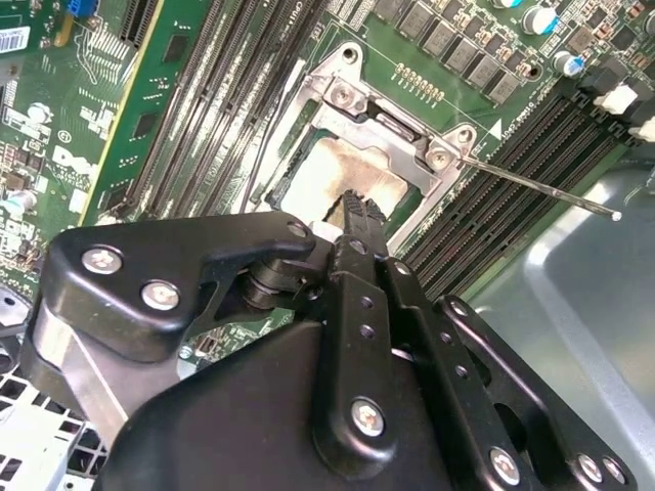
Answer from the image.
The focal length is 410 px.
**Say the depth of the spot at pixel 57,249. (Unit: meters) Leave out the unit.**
0.066

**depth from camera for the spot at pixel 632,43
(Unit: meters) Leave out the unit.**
0.144

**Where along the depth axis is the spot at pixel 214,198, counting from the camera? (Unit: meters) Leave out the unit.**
0.179

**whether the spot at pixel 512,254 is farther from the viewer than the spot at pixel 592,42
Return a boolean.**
true

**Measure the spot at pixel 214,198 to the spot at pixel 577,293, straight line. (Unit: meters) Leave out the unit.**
0.157

